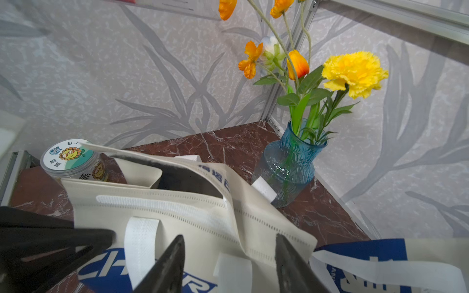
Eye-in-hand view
[request] Should the end effector go left or right so it's aligned with the vase?
[reply] right
[request] Camera view: the white strap at (367, 270) left or right of the gripper?
[reply] right
